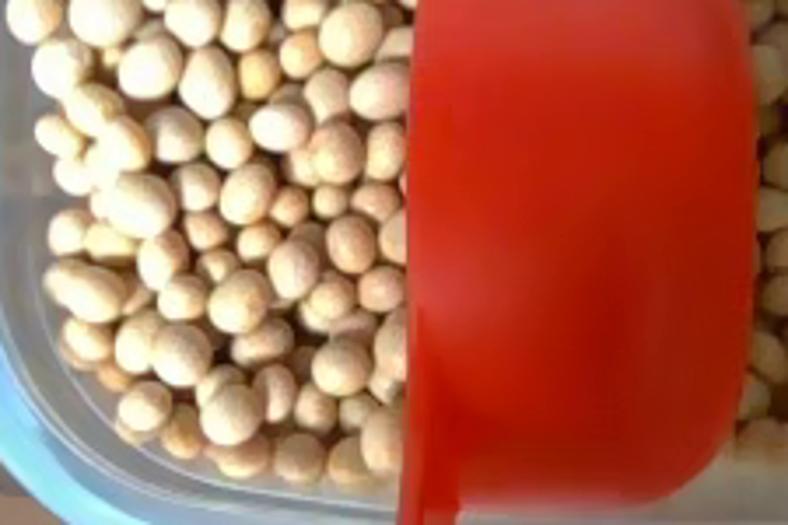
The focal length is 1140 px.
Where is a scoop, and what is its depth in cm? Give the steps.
Location: (579, 197)
Opposite edges: (412, 310), (748, 324)
Span in pixels = √((748 - 412)² + (324 - 310)²) = 336 px
True span ≈ 3.0 cm
Depth = focal length × true span / span in pixels = 1140 × 3.0 / 336 = 10.2 cm
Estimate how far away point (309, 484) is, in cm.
12.9
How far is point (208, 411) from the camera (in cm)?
13.0
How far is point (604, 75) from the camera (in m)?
0.098
